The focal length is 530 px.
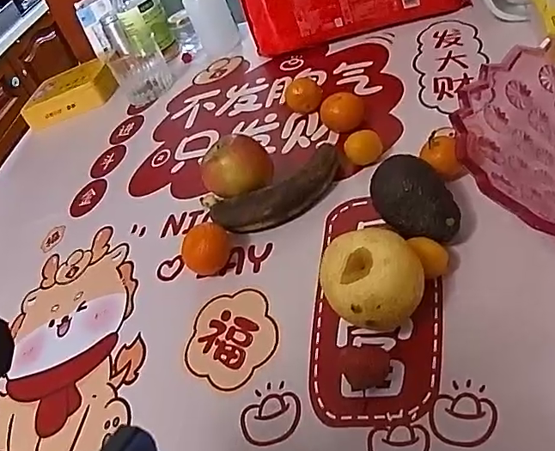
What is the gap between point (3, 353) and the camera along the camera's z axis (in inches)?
5.41

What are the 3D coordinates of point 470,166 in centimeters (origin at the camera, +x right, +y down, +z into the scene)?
(13.3, -4.3, 34.9)

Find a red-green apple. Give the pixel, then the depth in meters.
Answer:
(235, 164), 0.478 meters

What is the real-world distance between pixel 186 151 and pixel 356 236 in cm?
33.3

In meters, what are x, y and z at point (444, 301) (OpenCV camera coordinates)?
(0.120, 0.055, 0.361)

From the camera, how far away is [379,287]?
12.90 inches

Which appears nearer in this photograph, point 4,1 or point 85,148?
point 85,148

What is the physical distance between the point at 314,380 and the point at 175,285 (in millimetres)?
175

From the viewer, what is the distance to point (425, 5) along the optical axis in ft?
2.138

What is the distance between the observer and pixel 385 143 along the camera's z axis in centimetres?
50.7

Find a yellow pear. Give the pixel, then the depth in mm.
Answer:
[373,273], 332 mm

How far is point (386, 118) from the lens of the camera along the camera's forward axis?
0.535m

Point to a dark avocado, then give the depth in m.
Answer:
[415,197], 0.380 m

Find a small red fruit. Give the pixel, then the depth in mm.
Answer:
(363, 367), 330 mm

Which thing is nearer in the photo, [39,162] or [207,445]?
[207,445]

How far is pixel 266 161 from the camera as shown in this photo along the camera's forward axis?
0.496m

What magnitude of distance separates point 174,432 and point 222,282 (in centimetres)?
13.9

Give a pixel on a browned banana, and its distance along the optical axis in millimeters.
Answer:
(275, 194), 465 millimeters

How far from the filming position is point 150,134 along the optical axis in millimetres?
693

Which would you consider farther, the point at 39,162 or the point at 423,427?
the point at 39,162

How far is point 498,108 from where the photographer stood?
416 mm

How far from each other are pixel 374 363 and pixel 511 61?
0.298 metres
